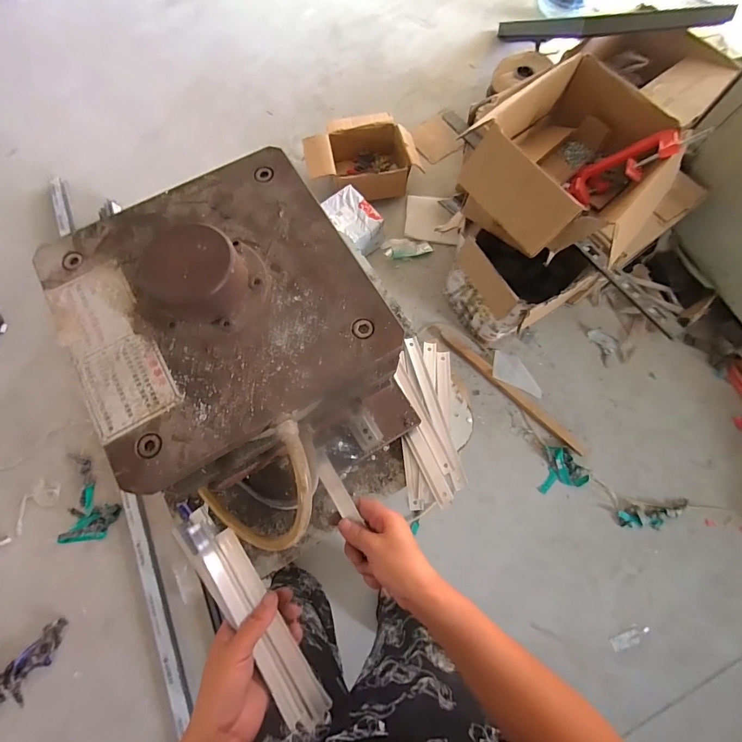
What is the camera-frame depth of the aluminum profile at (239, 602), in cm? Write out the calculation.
Edge pixels: (192, 518), (316, 725)
Physical size parallel to the image plane ≈ 25.7 cm
Apparent size = √((316 - 192)² + (725 - 518)²) = 241 px
Focal length ≈ 380 px
Distance = focal length × physical size / apparent size = 380 × 25.7 / 241 = 40.5 cm
